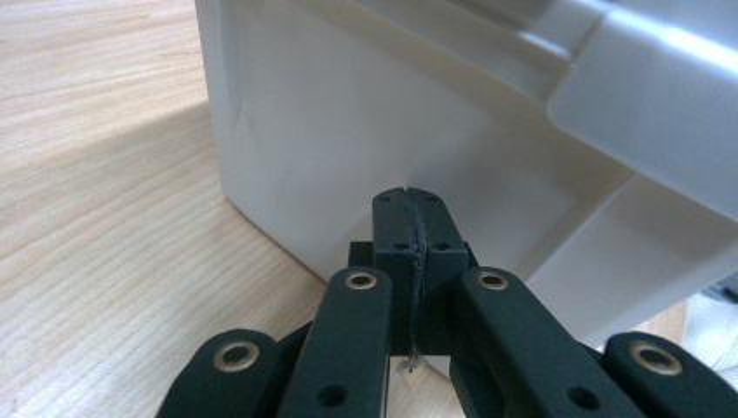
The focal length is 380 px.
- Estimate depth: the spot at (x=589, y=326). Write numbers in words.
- nine centimetres
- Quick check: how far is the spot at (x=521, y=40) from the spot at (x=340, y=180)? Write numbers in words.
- seven centimetres
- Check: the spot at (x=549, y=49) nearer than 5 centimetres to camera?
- no
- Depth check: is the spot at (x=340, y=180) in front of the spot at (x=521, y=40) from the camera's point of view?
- no
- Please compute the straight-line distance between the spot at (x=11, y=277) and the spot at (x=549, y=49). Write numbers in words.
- nineteen centimetres
